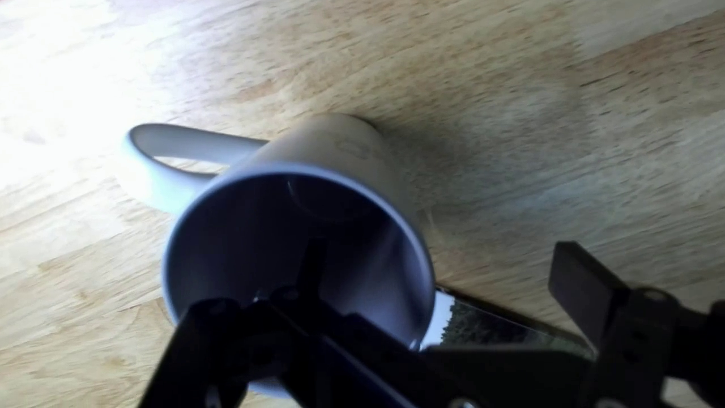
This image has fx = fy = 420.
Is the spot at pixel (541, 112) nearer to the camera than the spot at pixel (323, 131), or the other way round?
the spot at pixel (323, 131)
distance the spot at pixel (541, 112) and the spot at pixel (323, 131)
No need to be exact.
13 centimeters
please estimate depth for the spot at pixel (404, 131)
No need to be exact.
24 centimeters
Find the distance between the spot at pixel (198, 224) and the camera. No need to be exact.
14 centimeters
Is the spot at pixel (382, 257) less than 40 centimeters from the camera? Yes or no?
yes
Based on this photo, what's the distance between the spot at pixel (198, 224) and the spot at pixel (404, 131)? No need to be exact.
14 centimeters
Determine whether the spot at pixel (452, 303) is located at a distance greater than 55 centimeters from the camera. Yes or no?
no
